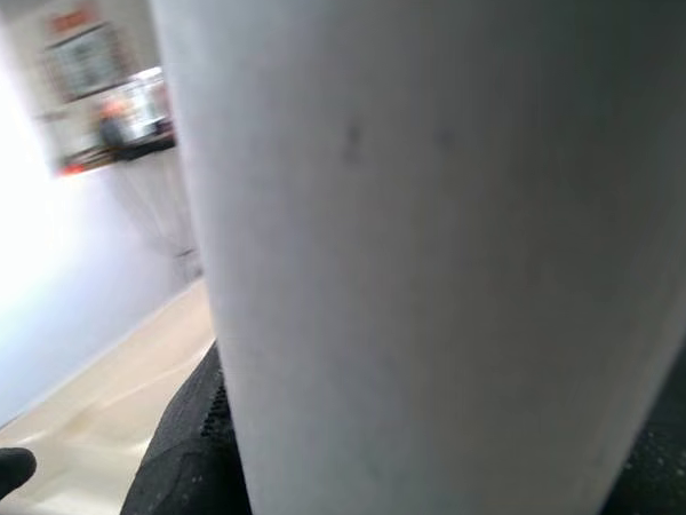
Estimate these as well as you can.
[INFO] camera-to-pixel (330, 119) distance (centimeters): 4.5
[INFO] range to pixel (367, 445) (centimeters): 5.9
[INFO] pixel (276, 17) camera depth (centimeters): 4.3
[INFO] pixel (607, 189) camera range (centimeters): 4.5
[INFO] range to pixel (492, 216) (centimeters): 4.6
